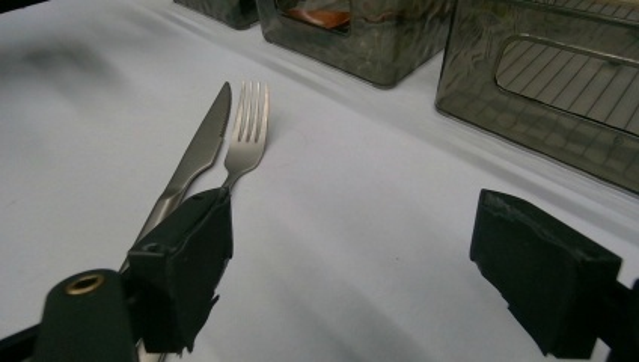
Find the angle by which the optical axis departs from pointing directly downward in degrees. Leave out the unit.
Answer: 42
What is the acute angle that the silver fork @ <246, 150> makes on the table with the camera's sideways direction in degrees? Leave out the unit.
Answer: 90
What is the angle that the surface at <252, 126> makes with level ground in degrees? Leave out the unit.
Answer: 1
